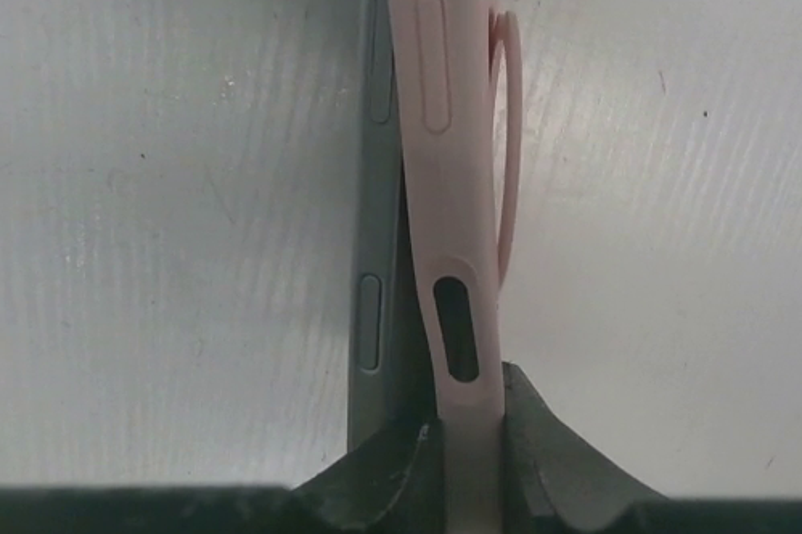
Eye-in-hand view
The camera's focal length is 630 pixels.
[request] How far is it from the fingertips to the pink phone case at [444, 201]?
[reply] About 0.060 m from the pink phone case at [444, 201].
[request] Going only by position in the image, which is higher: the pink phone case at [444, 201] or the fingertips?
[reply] The pink phone case at [444, 201] is higher in the image.
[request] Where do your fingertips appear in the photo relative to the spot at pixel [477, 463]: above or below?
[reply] The fingertips appear above the spot at pixel [477, 463] in the photo.
